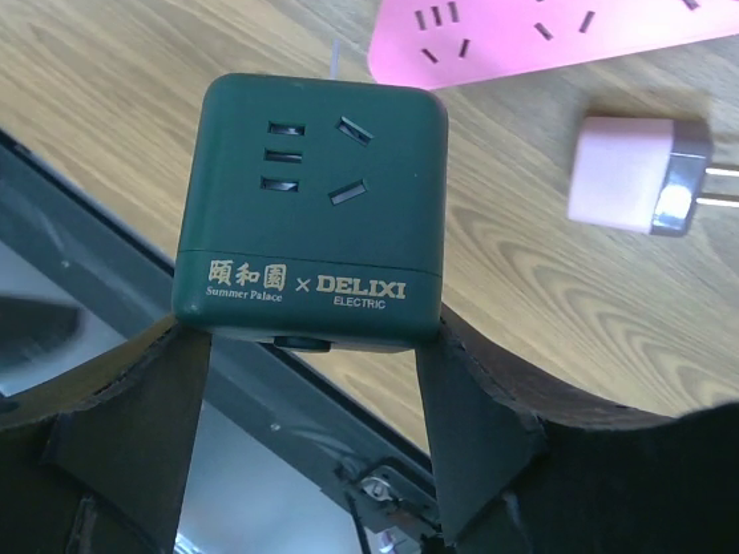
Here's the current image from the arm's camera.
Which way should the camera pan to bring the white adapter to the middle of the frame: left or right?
right
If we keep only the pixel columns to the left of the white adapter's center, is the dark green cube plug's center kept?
yes
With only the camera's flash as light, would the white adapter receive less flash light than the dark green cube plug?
yes
